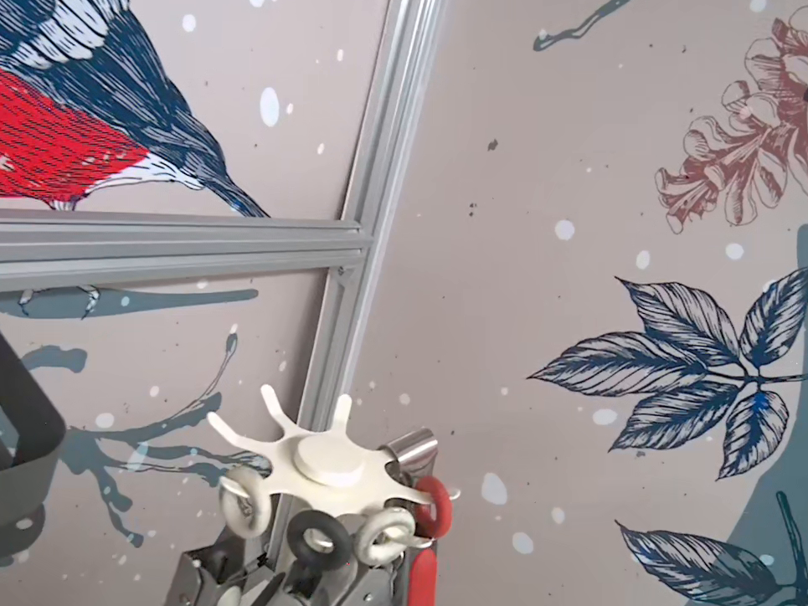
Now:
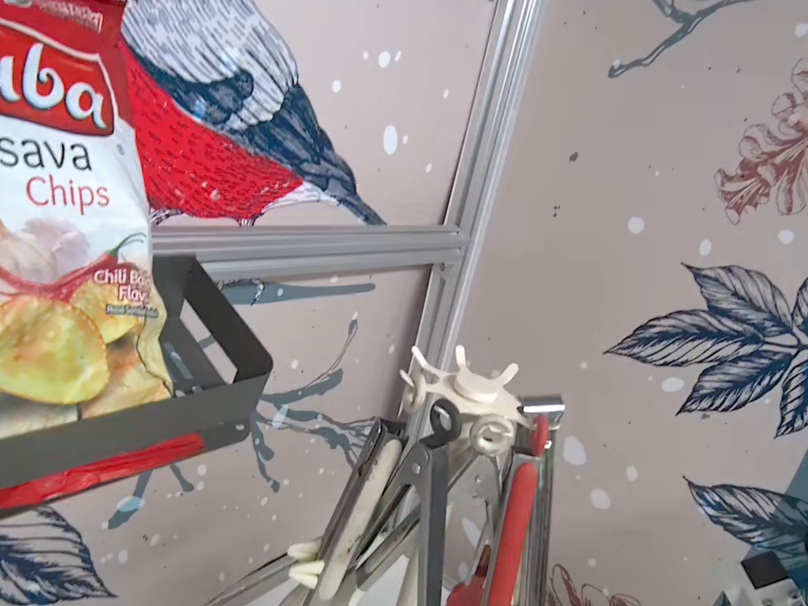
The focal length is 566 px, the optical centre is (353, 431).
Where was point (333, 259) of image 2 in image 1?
[194, 259]
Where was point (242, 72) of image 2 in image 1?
out of view
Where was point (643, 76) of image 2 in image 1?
[574, 51]
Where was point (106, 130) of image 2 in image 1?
out of view
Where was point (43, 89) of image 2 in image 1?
out of view
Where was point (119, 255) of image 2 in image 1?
out of view
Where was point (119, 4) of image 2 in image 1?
out of view
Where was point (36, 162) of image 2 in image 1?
out of view
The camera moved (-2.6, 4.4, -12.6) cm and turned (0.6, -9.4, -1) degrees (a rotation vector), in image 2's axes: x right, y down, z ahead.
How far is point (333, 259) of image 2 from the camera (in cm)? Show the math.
In image 1: (194, 259)
Lens distortion: small, but non-square pixels can throw off triangulation
Depth by eye ≈ 54.4 cm
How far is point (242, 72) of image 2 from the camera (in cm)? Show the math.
In image 1: out of view, so can't triangulate
Depth by eye ≈ 45.8 cm
